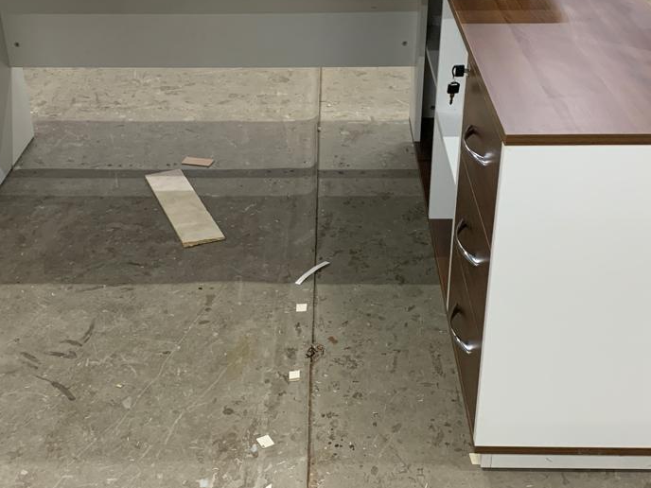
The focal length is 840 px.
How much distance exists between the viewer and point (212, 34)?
249 cm

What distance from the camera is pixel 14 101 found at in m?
2.70

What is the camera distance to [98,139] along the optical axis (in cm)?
290

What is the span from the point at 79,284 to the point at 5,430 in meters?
0.52

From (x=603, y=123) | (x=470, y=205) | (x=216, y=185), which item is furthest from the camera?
(x=216, y=185)

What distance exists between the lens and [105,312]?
208cm

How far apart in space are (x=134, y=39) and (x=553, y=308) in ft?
5.27

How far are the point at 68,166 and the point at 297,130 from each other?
790mm

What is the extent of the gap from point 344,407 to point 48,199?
1.26 meters

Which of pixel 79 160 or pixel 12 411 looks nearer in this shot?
pixel 12 411

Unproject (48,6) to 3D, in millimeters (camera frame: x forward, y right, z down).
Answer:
(2490, -833, -716)

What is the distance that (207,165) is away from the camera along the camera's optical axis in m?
2.74

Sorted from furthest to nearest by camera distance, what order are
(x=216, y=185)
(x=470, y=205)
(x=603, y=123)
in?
(x=216, y=185), (x=470, y=205), (x=603, y=123)

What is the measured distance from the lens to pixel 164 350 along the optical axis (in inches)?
77.1

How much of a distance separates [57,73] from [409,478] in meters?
2.48

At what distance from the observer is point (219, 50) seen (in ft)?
8.26

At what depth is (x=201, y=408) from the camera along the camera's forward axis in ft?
5.90

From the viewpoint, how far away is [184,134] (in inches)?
115

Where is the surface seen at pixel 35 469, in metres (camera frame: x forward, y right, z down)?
(1.65, -0.57, 0.44)

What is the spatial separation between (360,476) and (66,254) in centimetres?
110

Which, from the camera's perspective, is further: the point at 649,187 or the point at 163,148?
the point at 163,148

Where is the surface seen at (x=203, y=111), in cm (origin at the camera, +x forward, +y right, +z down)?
(311, -45, -50)

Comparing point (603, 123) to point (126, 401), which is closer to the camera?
point (603, 123)
